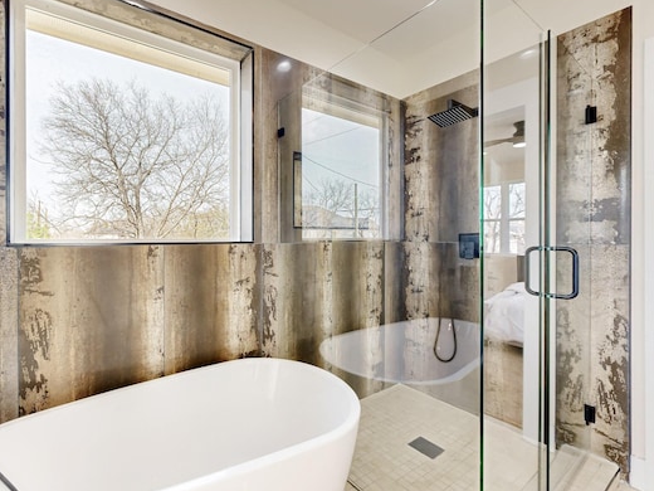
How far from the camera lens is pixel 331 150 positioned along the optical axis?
92.8 inches

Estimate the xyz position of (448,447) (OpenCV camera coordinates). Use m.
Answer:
(0.63, 1.06, 1.83)

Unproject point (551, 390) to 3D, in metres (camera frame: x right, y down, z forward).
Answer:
(1.17, 0.76, 1.84)

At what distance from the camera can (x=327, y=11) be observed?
216 centimetres

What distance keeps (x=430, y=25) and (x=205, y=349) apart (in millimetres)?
2526

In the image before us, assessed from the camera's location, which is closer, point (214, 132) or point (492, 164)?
point (492, 164)

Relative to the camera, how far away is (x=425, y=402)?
88.4 inches

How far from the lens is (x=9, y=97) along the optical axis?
4.41ft

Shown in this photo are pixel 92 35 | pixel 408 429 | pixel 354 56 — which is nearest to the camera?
pixel 92 35

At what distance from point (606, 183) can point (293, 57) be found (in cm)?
194

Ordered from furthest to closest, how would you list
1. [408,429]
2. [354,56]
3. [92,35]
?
1. [354,56]
2. [408,429]
3. [92,35]

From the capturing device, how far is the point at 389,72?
258 cm

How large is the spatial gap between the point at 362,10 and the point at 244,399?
8.02 feet

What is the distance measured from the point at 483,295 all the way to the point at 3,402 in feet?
6.83

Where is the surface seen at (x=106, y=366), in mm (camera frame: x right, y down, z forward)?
(-1045, 571, 1554)

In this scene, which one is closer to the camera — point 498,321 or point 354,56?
point 498,321

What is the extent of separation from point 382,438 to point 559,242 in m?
1.43

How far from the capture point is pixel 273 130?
213cm

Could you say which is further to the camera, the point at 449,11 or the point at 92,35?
the point at 449,11

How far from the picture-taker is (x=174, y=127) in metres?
1.86

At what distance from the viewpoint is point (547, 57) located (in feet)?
5.95

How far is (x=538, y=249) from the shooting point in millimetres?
1786

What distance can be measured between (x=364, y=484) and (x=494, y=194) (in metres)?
1.59
